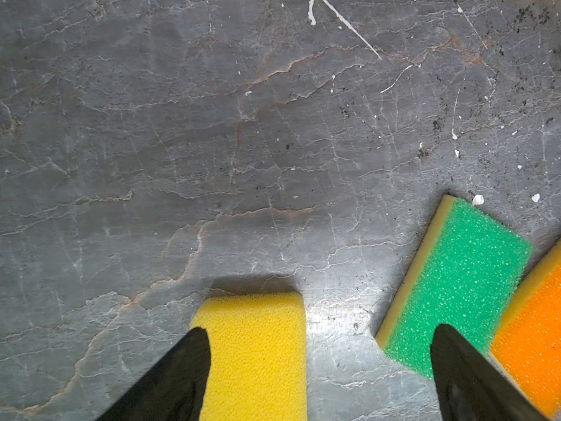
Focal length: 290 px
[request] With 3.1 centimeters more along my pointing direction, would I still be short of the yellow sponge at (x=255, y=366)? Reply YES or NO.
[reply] YES
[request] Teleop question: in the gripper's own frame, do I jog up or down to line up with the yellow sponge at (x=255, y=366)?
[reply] Move down.
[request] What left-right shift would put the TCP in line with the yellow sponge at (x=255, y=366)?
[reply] Approximately 3.9 centimeters to the left.
